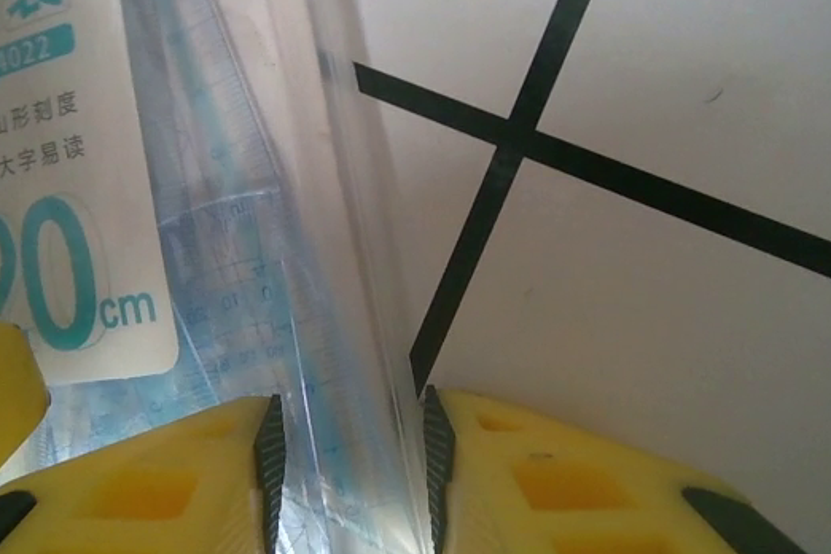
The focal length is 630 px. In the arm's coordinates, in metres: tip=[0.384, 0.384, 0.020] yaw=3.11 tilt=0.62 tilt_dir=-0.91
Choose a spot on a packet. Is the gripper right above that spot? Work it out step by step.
Packet: at (196, 206)
Going straight down, the gripper lands at: (365, 417)
Error right in the picture ≈ -0.029 m
Error up in the picture ≈ 0.033 m
Picture right, in the arm's axes = (cos(yaw), sin(yaw)) = (cos(3.11), sin(3.11)) = (-1.000, 0.032)
Picture up, in the arm's axes = (-sin(yaw), cos(yaw)) = (-0.032, -1.000)
Move = error right × picture right + error up × picture up = -0.029 × (-1.000, 0.032) + 0.033 × (-0.032, -1.000) = (0.028, -0.034) m
Goal = tip + move = (0.384, 0.384) + (0.028, -0.034) = (0.412, 0.350) m
Distance to move = √(0.028² + (-0.034)²) = 0.044 m
Lined up (within 0.02 m)? 0.044 ≥ 0.02, so no
